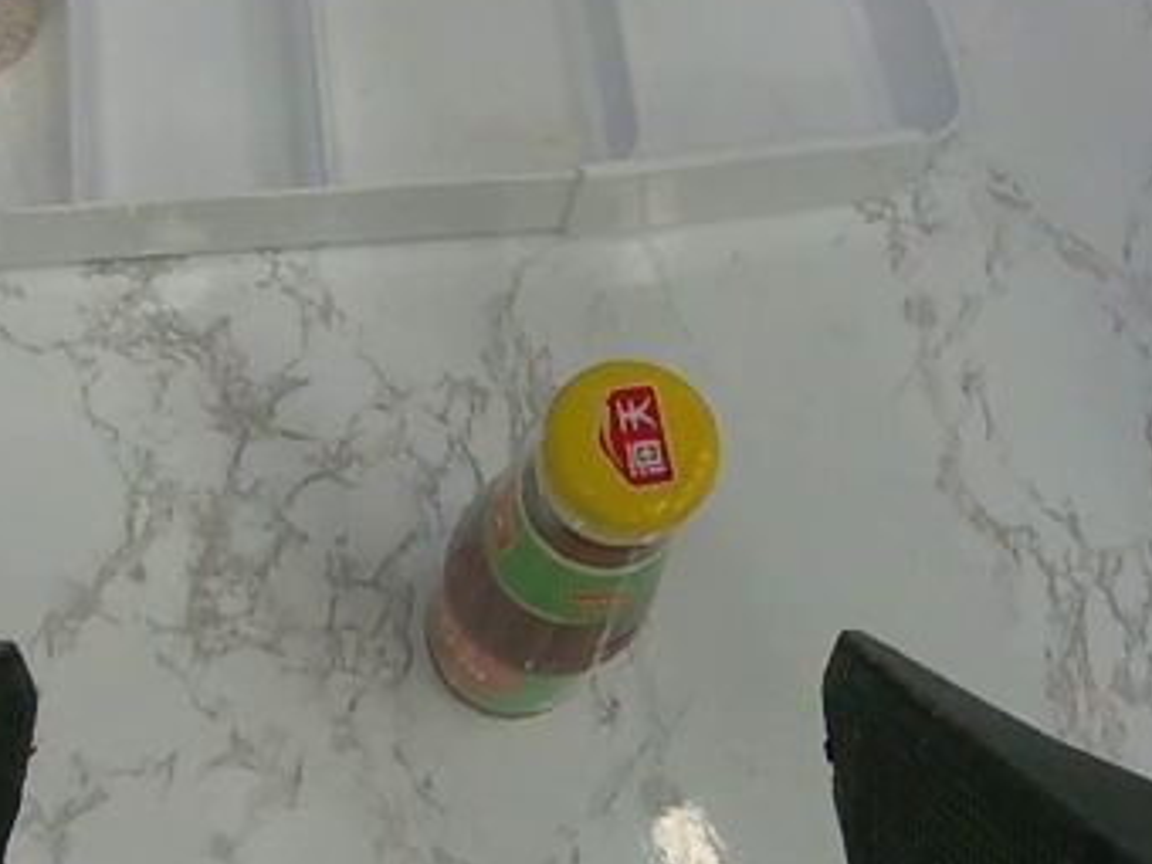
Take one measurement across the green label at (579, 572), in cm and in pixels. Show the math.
True size ≈ 4.0 cm
Endpoints: (485, 522), (644, 606)
Size in the image = sqrt((644 - 485)^2 + (606 - 522)^2) = 180 px
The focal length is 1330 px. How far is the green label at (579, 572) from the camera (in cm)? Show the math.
Distance from the camera = focal length * true size / size in the image = 1330 * 4.0 / 180 = 29.6 cm
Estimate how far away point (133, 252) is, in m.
0.442
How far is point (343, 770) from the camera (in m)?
0.406
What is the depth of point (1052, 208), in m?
0.479
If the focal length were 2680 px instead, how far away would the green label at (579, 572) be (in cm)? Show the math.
Distance from the camera = focal length * true size / size in the image = 2680 * 4.0 / 180 = 59.6 cm
